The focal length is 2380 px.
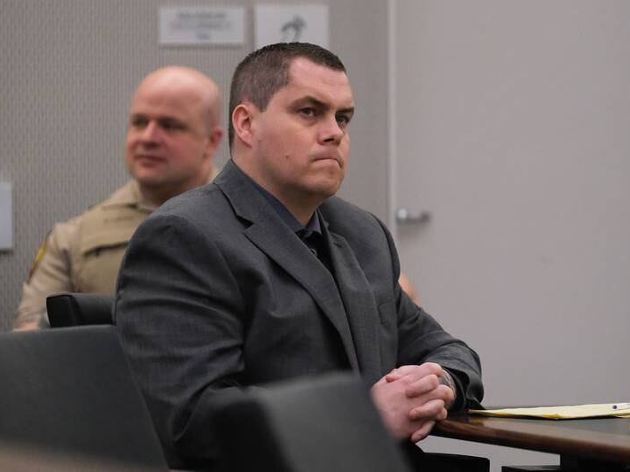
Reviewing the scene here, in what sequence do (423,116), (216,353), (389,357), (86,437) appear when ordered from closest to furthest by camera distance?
(86,437), (216,353), (389,357), (423,116)

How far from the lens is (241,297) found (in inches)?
169

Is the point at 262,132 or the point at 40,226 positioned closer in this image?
the point at 262,132

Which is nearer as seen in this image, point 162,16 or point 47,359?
point 47,359

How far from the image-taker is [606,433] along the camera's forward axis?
3.40 meters

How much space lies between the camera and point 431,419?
4097 millimetres

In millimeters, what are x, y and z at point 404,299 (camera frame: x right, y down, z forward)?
(194, 138, 5156)

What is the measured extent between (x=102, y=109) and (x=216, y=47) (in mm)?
480

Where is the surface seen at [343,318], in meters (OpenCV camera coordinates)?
(0.05, 0.16, 4.50)

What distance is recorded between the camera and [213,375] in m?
4.04

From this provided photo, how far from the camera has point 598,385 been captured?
9.28 meters

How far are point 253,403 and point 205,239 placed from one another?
8.36ft

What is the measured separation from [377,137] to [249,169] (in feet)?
13.2

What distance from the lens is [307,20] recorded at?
8711 mm

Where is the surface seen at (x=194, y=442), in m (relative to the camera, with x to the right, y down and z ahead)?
(-0.20, 0.35, 4.00)

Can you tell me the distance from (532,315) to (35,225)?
80.3 inches

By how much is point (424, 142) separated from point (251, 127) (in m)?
4.23

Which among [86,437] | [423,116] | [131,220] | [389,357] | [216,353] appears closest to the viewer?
[86,437]

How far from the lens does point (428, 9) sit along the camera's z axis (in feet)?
30.3

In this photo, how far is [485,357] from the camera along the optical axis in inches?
362

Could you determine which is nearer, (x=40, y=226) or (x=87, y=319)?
(x=87, y=319)

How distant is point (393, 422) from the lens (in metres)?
4.10

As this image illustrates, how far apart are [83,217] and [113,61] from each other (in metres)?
0.98
